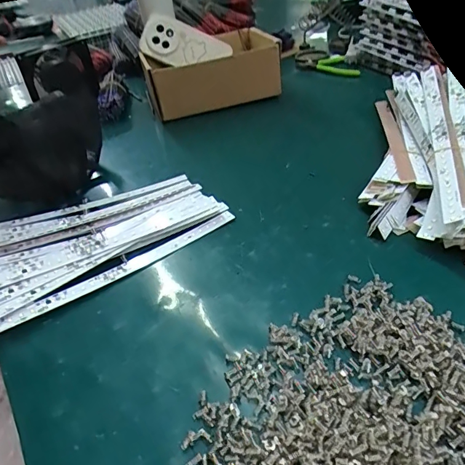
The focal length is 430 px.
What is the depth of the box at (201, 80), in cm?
76.4
